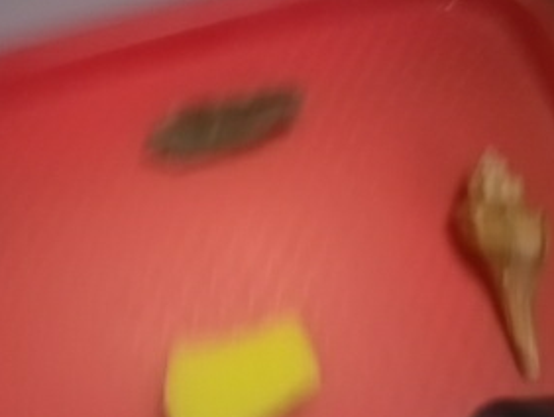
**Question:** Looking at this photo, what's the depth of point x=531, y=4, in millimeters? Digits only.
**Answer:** 295

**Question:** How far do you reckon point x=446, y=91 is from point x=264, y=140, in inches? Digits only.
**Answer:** 3.3

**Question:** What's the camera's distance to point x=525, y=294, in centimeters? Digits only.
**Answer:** 25.4

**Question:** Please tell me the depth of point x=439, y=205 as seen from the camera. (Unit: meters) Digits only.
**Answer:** 0.273

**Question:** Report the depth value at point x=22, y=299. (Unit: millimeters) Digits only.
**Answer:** 238

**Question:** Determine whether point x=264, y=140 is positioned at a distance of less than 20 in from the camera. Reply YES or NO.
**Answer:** YES

